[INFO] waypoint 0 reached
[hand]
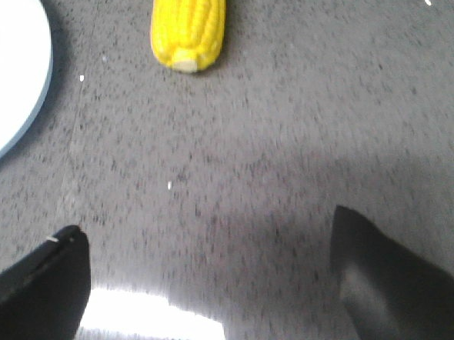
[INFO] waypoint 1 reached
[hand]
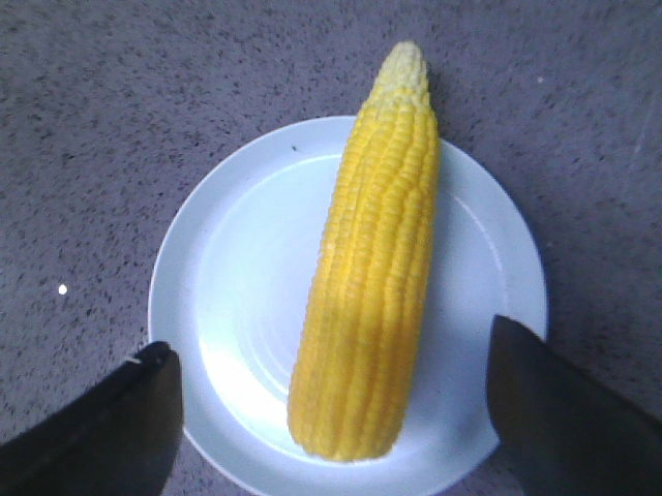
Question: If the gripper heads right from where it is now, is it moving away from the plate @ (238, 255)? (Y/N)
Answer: Y

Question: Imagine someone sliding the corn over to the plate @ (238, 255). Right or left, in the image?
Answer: left

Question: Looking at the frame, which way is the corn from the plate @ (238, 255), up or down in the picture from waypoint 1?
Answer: down

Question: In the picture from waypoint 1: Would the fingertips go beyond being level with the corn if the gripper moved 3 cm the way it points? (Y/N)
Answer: N

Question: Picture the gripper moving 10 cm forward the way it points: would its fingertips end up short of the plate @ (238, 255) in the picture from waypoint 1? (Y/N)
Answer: Y

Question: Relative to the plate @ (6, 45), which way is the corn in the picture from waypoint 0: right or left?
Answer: right

